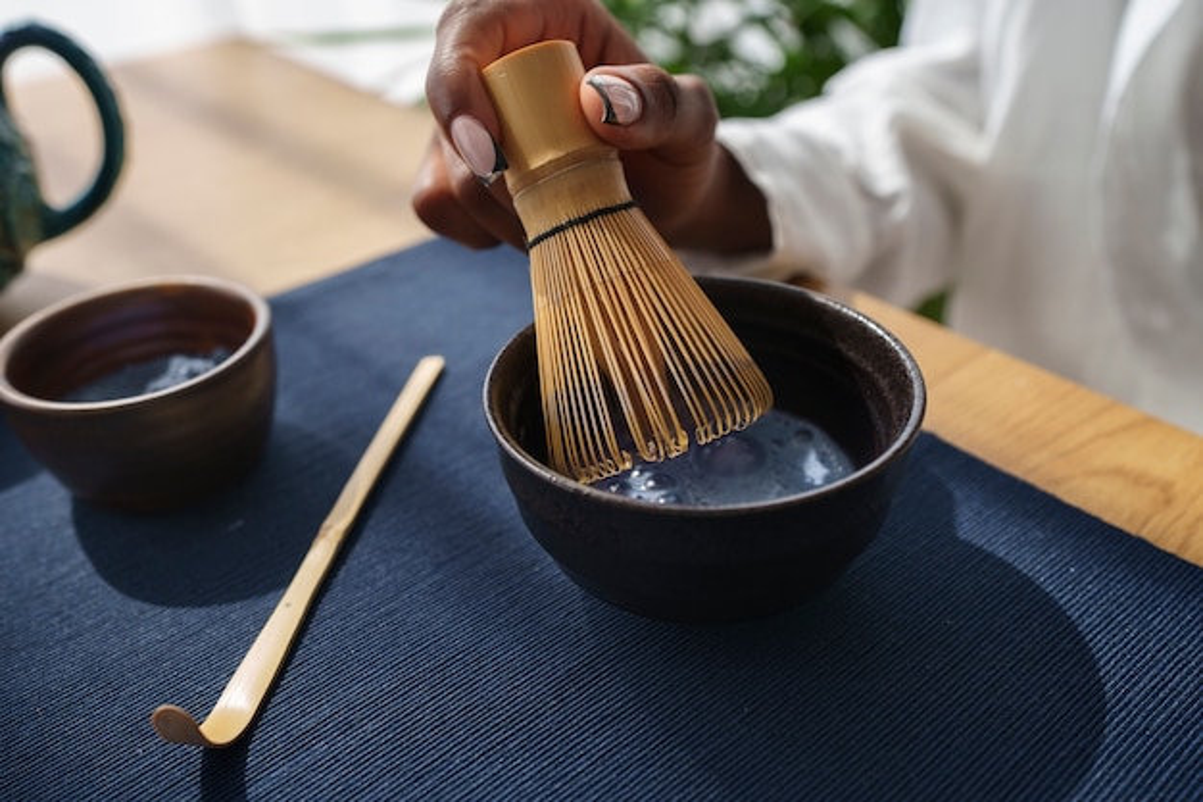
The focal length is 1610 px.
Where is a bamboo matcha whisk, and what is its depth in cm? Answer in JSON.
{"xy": [610, 291], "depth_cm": 41.0}
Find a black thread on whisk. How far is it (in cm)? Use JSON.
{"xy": [579, 222], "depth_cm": 41.3}
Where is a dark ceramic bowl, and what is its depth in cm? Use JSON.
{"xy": [731, 537], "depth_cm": 36.4}
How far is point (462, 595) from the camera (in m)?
0.43
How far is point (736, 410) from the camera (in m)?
0.41
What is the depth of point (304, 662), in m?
0.41
